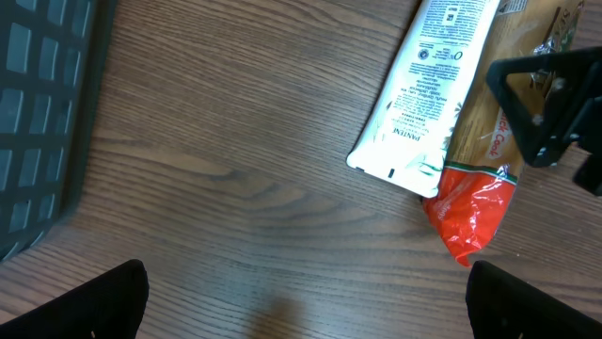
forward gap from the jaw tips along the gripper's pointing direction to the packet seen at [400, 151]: 15 centimeters
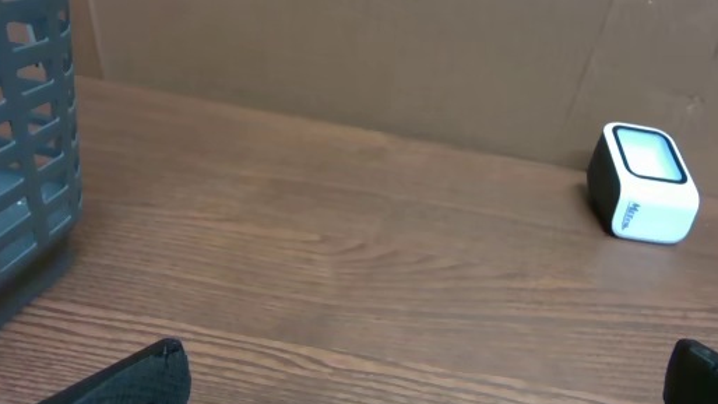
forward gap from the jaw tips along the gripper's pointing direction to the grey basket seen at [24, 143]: 16 centimeters
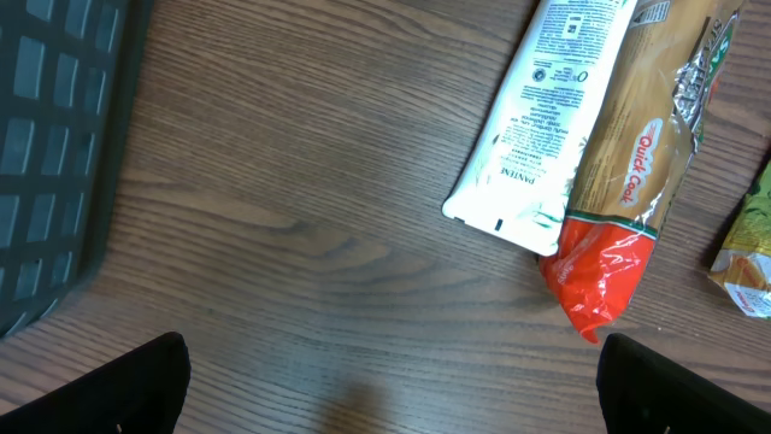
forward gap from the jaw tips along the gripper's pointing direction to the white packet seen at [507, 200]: 16 centimeters
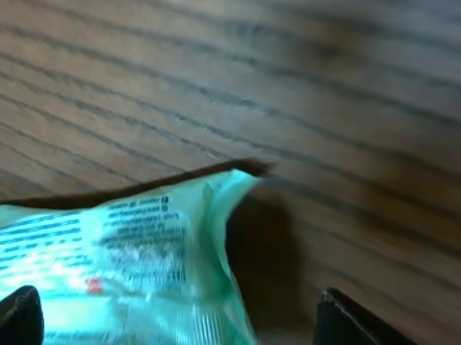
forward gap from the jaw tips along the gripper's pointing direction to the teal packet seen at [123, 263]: 3 centimeters
